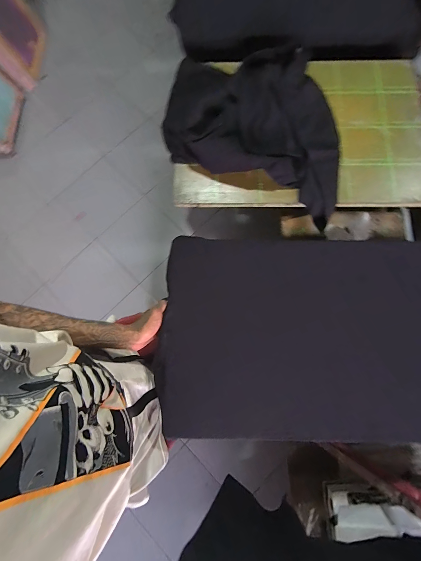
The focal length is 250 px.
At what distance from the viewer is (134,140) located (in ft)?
5.42

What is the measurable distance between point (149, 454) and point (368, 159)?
2.611 feet

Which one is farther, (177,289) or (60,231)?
(60,231)

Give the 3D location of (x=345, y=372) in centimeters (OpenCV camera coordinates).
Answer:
(33.1, 22.5, 62.3)

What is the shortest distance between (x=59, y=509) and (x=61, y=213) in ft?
5.78

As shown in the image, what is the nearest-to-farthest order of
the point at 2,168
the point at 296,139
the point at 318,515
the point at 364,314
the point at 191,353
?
the point at 296,139
the point at 364,314
the point at 191,353
the point at 318,515
the point at 2,168

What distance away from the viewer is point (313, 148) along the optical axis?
581 mm

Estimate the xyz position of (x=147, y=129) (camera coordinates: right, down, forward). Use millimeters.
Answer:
(-408, -980, 1643)

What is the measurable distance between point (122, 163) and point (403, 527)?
2082 millimetres

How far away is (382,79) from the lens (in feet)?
2.03

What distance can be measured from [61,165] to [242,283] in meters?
1.54

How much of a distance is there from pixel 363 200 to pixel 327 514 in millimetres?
1103

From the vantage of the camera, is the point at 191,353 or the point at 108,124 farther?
the point at 108,124

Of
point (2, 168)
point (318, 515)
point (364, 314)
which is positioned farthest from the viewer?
point (2, 168)

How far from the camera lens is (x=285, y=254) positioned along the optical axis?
735 millimetres

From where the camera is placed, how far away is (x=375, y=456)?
42.72 inches

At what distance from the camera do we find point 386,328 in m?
0.62

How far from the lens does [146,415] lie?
51.3cm

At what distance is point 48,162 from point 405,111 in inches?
71.77

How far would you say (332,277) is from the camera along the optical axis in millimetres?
708

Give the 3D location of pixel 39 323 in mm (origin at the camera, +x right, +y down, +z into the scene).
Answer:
(-271, 69, 404)

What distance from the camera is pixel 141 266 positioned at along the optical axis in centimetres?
171.8
